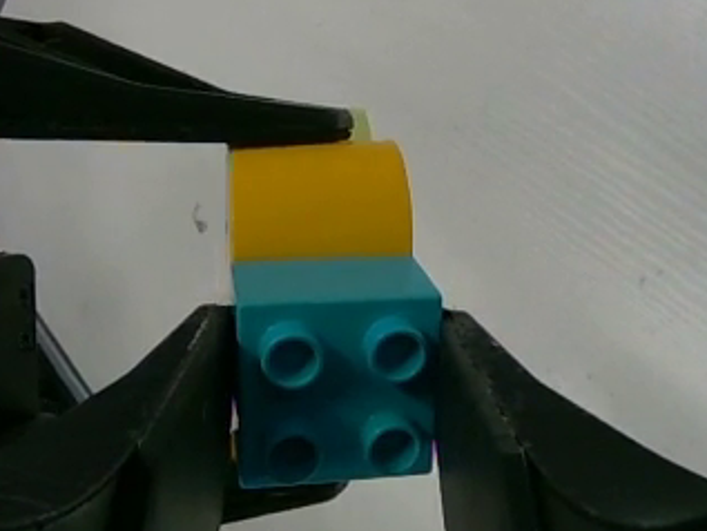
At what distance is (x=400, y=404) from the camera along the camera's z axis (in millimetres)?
137

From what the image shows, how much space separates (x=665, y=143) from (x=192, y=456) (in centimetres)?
27.2

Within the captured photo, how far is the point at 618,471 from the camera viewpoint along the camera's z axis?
3.13 inches

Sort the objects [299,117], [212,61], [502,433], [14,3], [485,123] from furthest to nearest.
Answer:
[14,3] → [212,61] → [485,123] → [299,117] → [502,433]

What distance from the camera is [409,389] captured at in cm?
13.6

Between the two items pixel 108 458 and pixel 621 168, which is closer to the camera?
pixel 108 458

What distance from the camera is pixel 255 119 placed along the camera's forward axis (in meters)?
0.158

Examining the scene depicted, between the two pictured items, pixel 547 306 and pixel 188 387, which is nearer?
pixel 188 387

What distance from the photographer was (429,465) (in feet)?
0.460

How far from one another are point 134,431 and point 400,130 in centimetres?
32.7

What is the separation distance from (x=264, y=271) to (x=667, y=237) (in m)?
0.228

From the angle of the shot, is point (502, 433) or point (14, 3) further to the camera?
point (14, 3)

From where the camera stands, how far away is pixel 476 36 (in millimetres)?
382

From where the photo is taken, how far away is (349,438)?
137mm

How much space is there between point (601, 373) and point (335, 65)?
19.5 centimetres

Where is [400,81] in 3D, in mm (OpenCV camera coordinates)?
(22, -86, 406)

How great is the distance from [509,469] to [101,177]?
502 millimetres

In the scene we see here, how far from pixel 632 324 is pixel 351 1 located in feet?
0.676

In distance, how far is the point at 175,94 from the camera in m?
0.152

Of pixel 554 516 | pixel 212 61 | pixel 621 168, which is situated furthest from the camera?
pixel 212 61

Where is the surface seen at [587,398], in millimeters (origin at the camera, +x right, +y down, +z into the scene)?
(91, 51, 348)

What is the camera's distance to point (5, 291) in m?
0.194

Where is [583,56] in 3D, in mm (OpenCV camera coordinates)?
(92, -84, 351)
